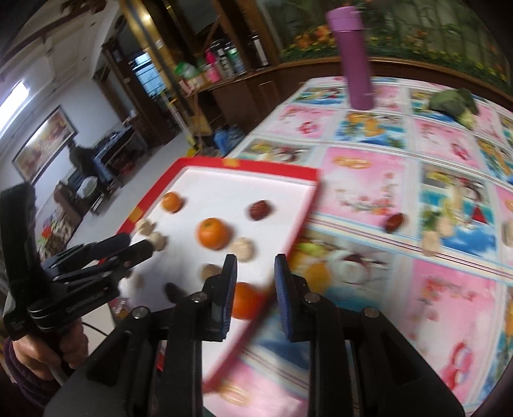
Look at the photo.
**Which edge should a side-to-side scan start from, left or right, if the orange fruit at (212, 233) is meant to come after the purple flask? Answer in JSON.**
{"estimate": "right"}

**If the purple flask is towed to the right on screen, is it being pulled toward the orange fruit at (212, 233)? Answer in JSON.**
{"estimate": "no"}

**In pixel coordinates with the origin at the top-left and y increasing downward, which has the larger y value: the orange fruit at (212, 233) or the purple flask? Answer in JSON.**
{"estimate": "the orange fruit"}

**If the two were slid sideways, each keeping its distance from the camera, until they overlapped in the picture, which of the purple flask or the orange fruit at (212, 233) would be on top? Answer in JSON.**
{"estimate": "the orange fruit"}

